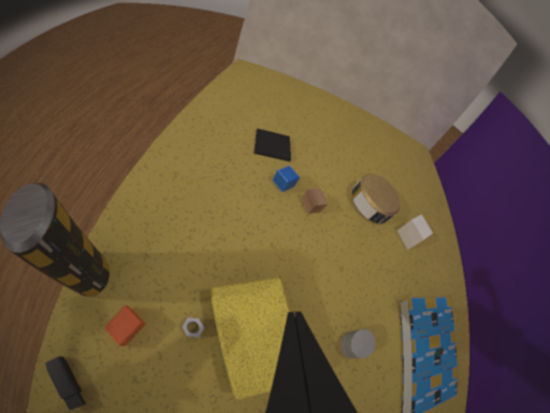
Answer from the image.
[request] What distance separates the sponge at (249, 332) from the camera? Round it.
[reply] 0.19 m.
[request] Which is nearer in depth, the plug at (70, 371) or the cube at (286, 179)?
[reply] The plug.
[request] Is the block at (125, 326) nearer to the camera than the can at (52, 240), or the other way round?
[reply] The can.
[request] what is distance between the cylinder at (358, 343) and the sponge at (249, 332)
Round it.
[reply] 0.13 m.
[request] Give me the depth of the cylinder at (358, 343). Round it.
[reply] 0.22 m.
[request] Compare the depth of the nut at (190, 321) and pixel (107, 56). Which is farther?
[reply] Pixel (107, 56).
